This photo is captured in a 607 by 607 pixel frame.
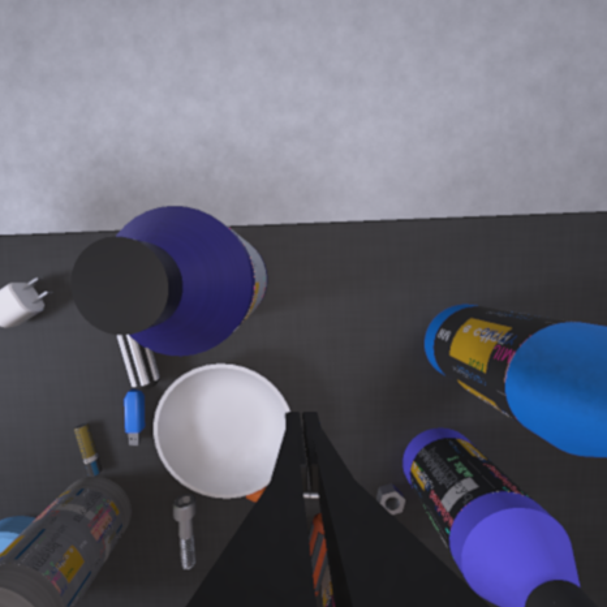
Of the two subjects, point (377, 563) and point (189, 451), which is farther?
point (189, 451)

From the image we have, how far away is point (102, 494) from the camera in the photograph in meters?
0.236

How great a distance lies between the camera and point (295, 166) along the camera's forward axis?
928 mm

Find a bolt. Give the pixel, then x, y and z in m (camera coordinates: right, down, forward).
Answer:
[185,528], at (-0.101, 0.189, 0.244)

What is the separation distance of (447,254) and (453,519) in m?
0.181

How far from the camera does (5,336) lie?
23.5 cm

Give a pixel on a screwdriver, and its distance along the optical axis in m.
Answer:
[138,364], 0.223 m

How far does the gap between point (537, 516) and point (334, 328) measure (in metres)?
0.159

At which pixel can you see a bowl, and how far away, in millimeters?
(220, 430), 249 millimeters

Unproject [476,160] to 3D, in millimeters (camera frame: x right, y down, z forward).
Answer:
(513, -432, 959)

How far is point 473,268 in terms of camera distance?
252mm

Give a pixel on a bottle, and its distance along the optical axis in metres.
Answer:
[153,284], 0.087 metres

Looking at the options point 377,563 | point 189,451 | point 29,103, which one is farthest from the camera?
point 29,103

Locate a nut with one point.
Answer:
(394, 503)

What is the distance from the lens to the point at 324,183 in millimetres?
939

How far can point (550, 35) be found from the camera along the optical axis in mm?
937

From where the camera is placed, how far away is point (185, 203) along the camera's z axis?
91.9cm

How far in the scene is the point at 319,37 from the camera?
89.8cm

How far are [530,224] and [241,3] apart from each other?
3.584 ft

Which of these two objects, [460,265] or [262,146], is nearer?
[460,265]

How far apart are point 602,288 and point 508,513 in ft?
0.643

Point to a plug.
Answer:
(134,416)

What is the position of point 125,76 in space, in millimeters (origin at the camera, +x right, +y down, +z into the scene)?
(-544, -690, 873)
